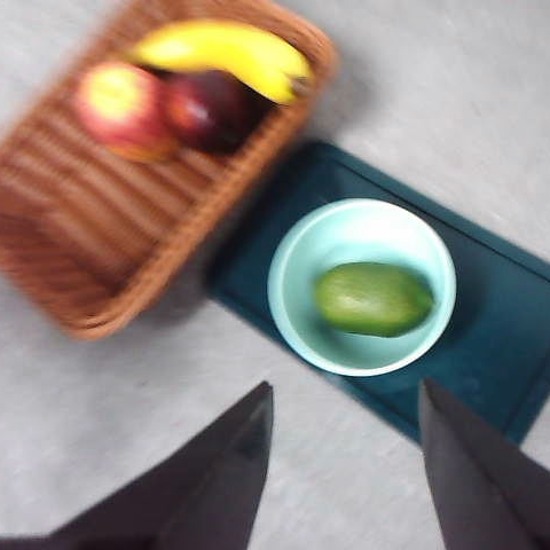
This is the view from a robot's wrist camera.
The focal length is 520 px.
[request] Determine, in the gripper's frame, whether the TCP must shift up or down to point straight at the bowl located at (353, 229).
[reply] down
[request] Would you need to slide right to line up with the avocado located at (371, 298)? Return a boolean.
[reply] True
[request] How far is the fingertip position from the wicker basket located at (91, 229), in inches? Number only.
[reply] 15.3
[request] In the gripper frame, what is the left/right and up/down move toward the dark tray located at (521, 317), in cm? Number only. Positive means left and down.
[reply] -12.7, 9.2
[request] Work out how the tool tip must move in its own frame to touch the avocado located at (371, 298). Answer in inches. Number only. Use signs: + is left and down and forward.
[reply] -0.7, 2.6, 8.2
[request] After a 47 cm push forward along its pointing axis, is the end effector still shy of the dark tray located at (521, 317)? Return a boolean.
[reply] False
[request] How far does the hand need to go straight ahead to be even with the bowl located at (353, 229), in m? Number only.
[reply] 0.253
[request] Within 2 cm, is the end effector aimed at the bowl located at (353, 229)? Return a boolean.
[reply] False
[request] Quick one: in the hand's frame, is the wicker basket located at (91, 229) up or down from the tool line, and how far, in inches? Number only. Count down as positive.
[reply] 2.1
